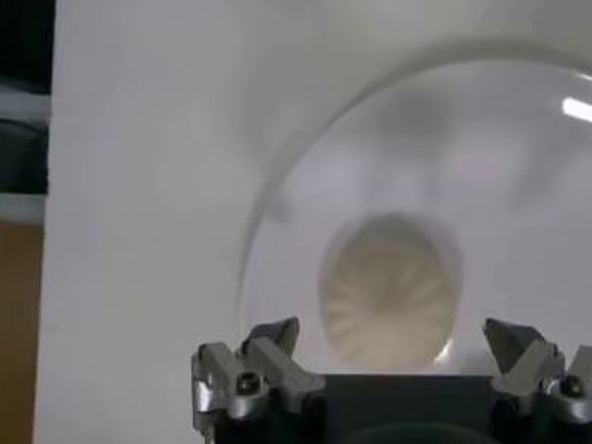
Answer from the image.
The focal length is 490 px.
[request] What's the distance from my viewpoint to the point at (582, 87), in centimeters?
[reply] 28 cm
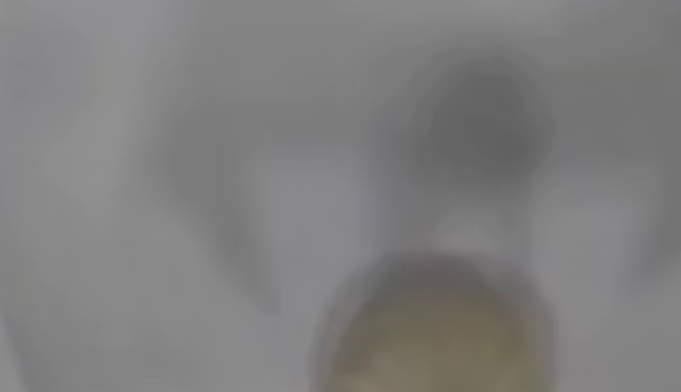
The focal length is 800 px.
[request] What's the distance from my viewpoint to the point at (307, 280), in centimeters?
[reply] 29 cm
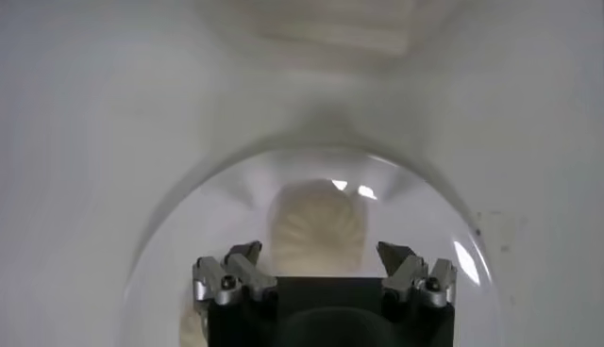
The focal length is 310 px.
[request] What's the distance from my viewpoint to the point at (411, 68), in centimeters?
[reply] 29 cm
